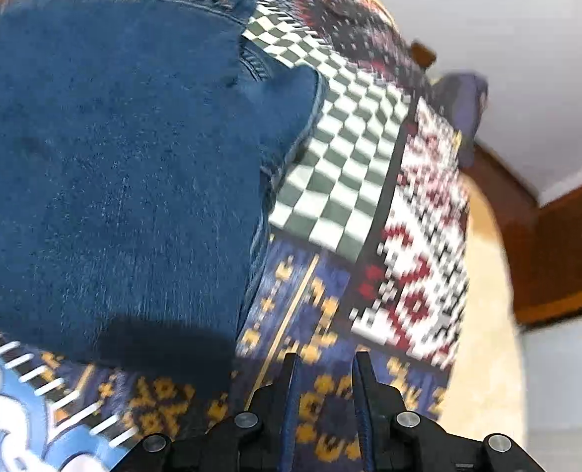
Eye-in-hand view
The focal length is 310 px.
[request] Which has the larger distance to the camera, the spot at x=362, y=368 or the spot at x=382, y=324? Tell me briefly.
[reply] It's the spot at x=382, y=324.
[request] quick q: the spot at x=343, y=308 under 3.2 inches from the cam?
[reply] no
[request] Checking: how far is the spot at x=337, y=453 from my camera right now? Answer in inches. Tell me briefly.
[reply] The camera is 4.4 inches from the spot at x=337, y=453.
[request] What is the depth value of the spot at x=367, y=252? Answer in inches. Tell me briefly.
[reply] Estimated at 6.4 inches.
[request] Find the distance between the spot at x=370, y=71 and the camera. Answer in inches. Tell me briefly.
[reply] About 10.2 inches.
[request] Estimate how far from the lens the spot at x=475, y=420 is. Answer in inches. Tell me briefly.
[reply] Close to 5.2 inches.
